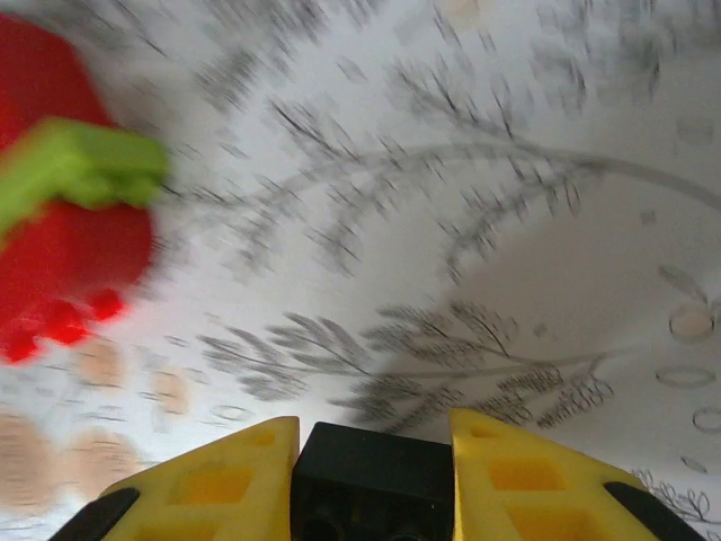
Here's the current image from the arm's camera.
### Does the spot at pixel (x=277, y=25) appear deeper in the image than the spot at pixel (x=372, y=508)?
Yes.

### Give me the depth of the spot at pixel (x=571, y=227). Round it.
Approx. 0.10 m.

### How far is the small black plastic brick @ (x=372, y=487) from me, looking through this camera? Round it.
Approx. 0.07 m.

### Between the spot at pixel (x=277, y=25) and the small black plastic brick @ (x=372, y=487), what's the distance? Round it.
Approx. 0.11 m.

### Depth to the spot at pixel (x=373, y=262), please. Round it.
Approx. 0.11 m.

